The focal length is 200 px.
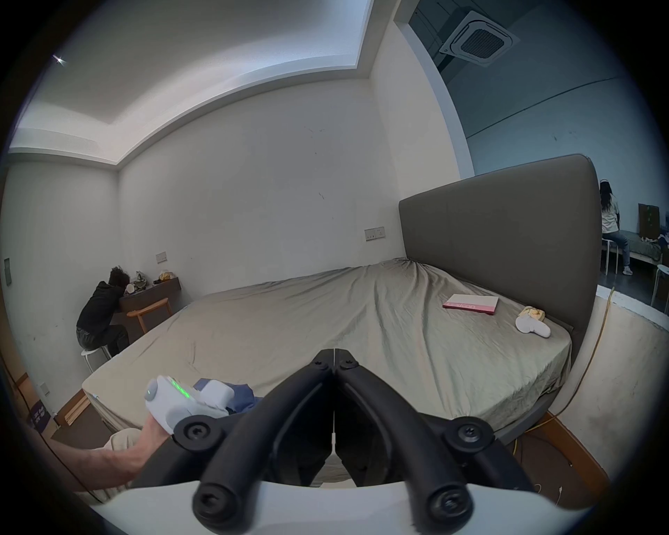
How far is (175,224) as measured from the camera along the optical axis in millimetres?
1528

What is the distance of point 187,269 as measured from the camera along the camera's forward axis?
162.3 centimetres

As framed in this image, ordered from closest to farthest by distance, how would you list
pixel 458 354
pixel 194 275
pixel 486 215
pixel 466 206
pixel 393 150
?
pixel 458 354, pixel 486 215, pixel 466 206, pixel 393 150, pixel 194 275

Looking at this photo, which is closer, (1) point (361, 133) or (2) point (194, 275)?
(1) point (361, 133)

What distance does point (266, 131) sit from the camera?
1442 mm

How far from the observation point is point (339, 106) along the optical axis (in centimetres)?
143.1

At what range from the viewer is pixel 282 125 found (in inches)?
56.74

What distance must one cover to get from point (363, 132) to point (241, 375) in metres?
1.913

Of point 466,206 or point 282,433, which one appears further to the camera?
point 466,206

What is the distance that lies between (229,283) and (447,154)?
1943 mm

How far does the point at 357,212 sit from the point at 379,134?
78.2 cm

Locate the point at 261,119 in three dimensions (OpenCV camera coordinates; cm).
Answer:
(-67.8, -137.2, 141.1)

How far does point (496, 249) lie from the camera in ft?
2.024

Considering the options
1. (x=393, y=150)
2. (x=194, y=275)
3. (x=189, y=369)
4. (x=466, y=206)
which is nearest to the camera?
(x=189, y=369)

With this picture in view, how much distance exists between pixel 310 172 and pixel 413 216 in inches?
35.92

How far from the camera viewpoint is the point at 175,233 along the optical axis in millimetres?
1545

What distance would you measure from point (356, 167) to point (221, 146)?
1.288 metres

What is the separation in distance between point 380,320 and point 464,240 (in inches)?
22.54

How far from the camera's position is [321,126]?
1.466m

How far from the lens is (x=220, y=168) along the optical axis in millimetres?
1471

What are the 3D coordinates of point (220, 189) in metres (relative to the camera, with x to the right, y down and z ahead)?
(-1.037, -0.711, 1.510)

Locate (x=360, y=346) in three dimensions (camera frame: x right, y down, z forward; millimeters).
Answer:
(82, 248, 589)

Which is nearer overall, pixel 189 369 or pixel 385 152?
pixel 189 369
